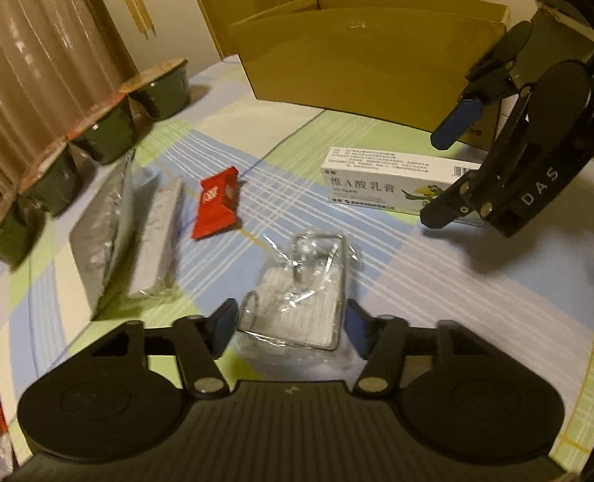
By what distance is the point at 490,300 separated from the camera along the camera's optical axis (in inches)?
5.70

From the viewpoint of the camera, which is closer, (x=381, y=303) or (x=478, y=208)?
(x=478, y=208)

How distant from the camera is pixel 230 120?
1.190 ft

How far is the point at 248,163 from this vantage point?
0.287m

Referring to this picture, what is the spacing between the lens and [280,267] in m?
0.158

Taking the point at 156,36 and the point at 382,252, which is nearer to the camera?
the point at 382,252

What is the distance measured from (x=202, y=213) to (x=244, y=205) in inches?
1.52

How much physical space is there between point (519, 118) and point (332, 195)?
0.150 m

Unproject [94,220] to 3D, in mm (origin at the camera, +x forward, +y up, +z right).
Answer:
(209, 18, -186)

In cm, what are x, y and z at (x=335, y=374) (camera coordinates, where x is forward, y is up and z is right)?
(14.5, -7.5, 2.2)

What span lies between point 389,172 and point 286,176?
0.110m

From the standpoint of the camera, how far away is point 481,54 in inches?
5.85

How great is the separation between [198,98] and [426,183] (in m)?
0.466

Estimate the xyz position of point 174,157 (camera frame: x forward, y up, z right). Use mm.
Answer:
(343, 114, -165)

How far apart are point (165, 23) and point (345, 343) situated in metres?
0.982

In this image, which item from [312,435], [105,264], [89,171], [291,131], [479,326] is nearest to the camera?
[312,435]

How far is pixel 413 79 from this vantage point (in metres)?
0.214

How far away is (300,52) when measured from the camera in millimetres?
266

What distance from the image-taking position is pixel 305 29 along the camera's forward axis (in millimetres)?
234

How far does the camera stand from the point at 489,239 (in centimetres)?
16.8

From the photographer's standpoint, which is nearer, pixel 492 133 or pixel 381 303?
pixel 381 303

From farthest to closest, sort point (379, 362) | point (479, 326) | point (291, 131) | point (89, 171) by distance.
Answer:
point (89, 171), point (291, 131), point (479, 326), point (379, 362)

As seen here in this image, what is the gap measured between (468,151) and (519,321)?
0.548 feet
